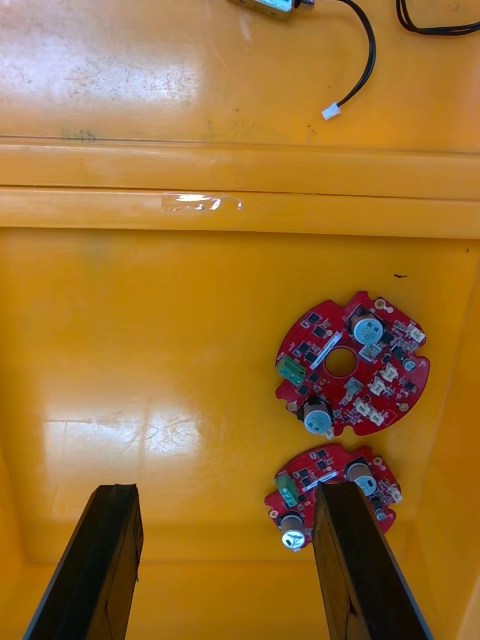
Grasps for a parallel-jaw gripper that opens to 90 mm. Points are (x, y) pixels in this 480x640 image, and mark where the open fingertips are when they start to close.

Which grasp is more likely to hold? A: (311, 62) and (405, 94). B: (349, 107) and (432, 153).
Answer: A

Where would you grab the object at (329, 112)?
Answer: [[332, 69], [377, 102]]

